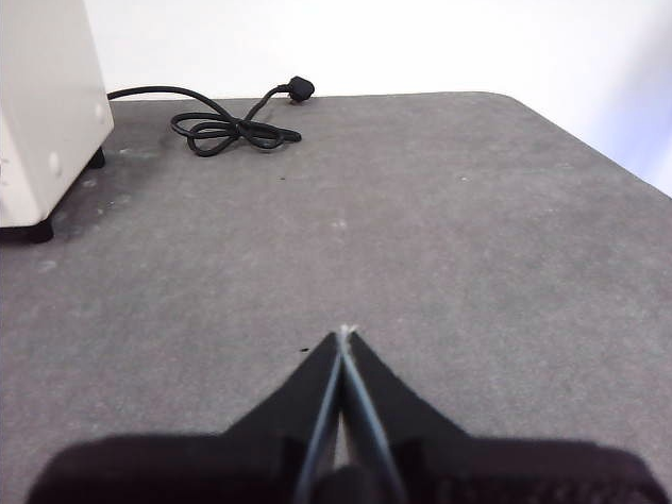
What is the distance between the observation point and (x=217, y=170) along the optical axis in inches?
19.88

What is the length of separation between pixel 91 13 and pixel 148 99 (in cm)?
12.4

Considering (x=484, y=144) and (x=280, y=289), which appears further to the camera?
(x=484, y=144)

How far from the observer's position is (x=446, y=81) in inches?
29.58

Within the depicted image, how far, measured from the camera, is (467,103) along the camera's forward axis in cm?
72.8

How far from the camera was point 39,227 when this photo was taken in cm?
37.2

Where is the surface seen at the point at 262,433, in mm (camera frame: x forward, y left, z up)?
(78, 12, -29)

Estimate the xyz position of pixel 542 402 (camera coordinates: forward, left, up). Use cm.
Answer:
(26.4, -11.4, -8.3)

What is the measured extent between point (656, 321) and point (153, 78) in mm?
666

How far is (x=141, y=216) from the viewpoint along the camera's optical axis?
1.379 ft

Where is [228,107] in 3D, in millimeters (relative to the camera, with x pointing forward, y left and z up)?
(678, 152, 203)

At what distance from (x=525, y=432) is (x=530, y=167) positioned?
354 millimetres

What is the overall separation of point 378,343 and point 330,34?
0.539 m

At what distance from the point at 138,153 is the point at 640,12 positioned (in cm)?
75.2

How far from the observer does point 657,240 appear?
15.88 inches

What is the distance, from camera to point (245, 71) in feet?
2.297

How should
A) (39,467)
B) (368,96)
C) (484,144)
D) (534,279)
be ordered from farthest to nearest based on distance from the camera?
(368,96), (484,144), (534,279), (39,467)

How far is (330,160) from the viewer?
0.536 metres

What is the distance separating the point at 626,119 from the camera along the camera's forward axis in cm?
82.8

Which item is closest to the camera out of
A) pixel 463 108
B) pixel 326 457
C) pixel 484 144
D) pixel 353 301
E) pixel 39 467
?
pixel 326 457

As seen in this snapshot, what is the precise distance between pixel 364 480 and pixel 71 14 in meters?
0.474

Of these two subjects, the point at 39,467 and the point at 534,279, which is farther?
the point at 534,279

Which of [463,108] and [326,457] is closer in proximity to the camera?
[326,457]
